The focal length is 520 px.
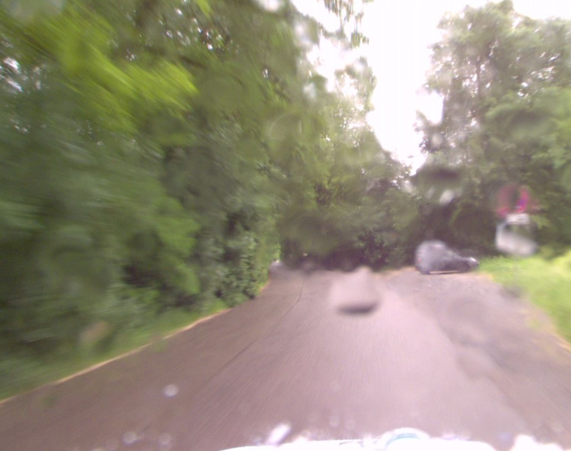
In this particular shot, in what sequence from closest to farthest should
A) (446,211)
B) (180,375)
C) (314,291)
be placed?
(180,375) < (314,291) < (446,211)

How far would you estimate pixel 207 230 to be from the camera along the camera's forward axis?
14128mm

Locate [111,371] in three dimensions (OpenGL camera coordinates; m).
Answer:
(-2.53, -2.18, -8.26)

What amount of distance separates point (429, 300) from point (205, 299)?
6.22 metres

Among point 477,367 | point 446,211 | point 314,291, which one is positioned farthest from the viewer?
point 446,211

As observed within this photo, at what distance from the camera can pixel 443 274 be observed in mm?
27392

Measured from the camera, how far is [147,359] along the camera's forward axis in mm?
8991

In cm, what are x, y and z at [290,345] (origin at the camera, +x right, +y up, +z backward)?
(15, -199, -871)

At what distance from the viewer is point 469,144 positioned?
109 feet

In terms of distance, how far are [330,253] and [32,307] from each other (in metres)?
47.9

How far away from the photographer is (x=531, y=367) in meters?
6.03

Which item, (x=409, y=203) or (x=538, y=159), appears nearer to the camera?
(x=538, y=159)

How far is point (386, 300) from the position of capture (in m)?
15.4

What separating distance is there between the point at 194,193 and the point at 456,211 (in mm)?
26514

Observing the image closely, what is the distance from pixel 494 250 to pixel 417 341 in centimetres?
3066

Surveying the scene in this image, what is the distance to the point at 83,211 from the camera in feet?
22.8

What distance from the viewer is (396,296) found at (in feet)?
53.7

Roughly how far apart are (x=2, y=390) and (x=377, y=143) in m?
45.7

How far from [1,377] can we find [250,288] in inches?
530

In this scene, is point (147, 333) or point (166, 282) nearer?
point (147, 333)

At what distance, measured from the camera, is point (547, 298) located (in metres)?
12.6

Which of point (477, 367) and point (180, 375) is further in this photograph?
point (180, 375)

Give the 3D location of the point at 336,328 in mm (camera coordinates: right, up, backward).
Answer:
(1077, -2053, -10276)
